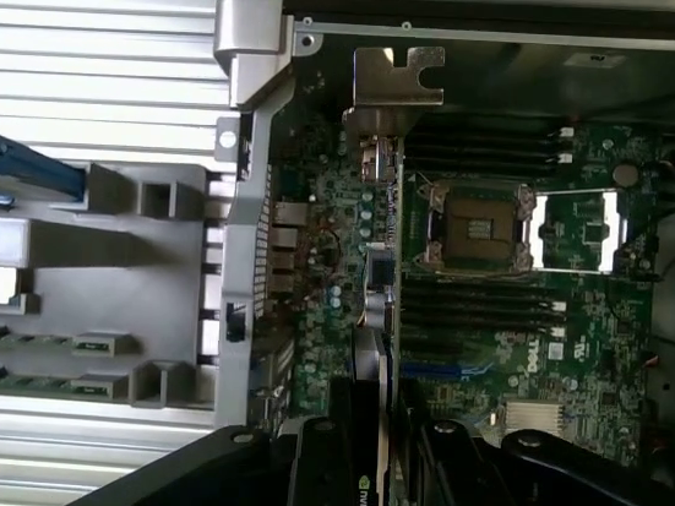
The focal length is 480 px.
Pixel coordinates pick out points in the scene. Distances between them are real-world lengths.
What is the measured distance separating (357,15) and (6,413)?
43.5cm

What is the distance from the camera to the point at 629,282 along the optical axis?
15.03 inches

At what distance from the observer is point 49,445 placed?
1.364ft

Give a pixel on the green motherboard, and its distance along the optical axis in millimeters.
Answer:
[496, 292], 383 millimeters

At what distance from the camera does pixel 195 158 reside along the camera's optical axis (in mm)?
421

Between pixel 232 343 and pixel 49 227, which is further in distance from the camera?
pixel 49 227

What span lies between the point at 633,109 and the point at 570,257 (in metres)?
0.117

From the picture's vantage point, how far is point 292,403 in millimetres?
391

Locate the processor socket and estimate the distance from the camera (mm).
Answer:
[474, 226], 386 mm

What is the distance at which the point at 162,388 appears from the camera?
0.371m

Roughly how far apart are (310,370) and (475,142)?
0.745 ft

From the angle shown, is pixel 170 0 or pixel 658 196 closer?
pixel 658 196

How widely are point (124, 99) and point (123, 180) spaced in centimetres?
7.4

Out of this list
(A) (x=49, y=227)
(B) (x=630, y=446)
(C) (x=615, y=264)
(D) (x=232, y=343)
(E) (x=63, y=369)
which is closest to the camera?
(D) (x=232, y=343)

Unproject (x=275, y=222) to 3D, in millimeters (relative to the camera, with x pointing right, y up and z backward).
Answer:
(-47, 23, -365)

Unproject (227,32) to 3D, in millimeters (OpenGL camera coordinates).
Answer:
(-56, 112, -247)

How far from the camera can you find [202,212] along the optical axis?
1.367ft

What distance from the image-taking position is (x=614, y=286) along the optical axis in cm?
38.2

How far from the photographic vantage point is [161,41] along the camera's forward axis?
426 mm

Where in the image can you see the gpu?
(380, 292)
